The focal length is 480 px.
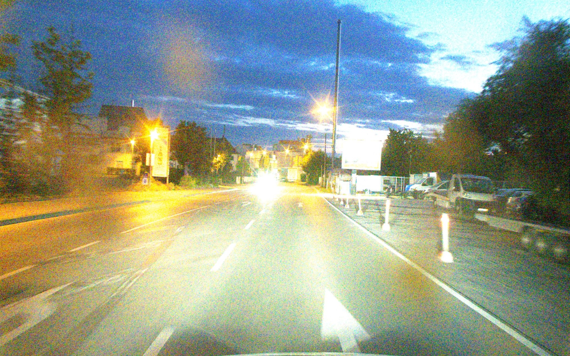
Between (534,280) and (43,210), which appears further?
(43,210)

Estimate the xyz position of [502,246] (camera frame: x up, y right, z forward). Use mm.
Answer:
(-1643, 5096, 11483)

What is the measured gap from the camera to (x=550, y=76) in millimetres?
15039

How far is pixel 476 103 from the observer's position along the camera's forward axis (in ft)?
72.2

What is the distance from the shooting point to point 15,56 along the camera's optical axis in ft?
52.2

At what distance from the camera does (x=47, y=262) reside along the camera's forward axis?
808 centimetres

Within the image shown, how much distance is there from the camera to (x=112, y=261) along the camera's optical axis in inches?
327

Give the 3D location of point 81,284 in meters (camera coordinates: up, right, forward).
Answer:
(-1.41, -2.81, 6.49)

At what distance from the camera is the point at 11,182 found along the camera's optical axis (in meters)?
19.2

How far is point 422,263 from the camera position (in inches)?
348

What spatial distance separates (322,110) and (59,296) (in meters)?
58.4

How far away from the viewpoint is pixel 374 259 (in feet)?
29.4

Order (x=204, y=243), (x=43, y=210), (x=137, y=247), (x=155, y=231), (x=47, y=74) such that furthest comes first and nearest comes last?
(x=47, y=74) > (x=43, y=210) > (x=155, y=231) > (x=204, y=243) > (x=137, y=247)

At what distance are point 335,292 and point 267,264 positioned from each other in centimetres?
217

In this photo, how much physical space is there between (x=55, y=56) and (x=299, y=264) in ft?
57.6

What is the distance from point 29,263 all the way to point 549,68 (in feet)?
50.2

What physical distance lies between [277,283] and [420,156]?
6513 centimetres

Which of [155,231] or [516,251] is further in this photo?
[155,231]

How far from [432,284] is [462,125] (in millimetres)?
16511

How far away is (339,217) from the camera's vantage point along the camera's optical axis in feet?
60.2

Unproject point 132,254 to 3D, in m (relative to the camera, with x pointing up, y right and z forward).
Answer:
(-1.44, -2.98, 9.10)

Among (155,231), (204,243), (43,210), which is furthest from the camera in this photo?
(43,210)

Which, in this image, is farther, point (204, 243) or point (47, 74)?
point (47, 74)
